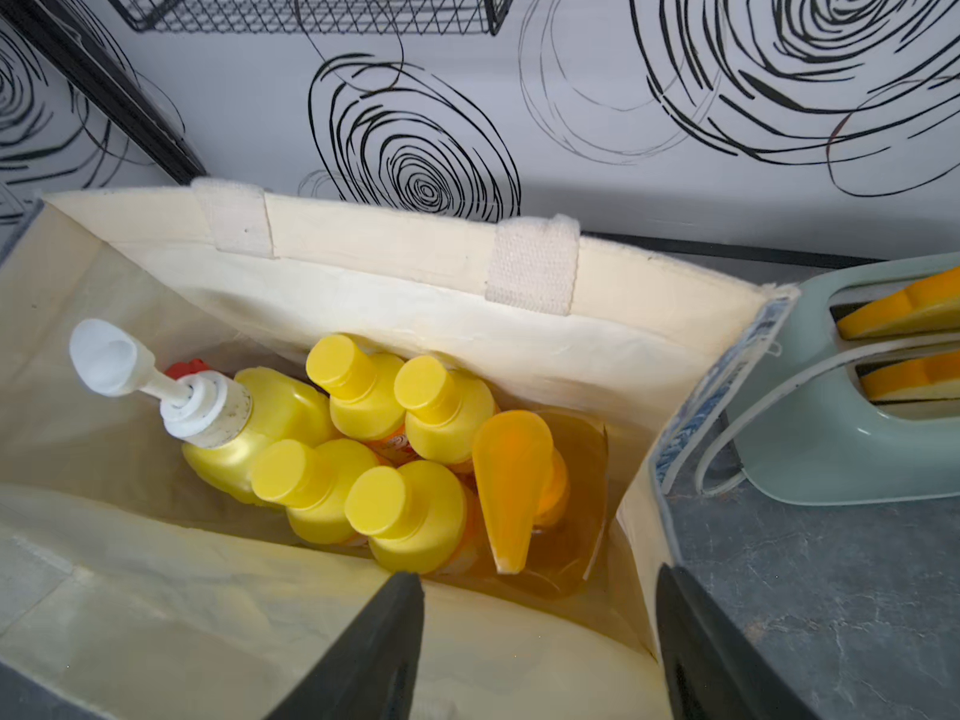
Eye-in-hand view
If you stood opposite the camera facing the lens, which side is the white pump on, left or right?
Right
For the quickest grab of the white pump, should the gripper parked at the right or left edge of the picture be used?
Left
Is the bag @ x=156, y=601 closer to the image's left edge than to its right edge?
Yes
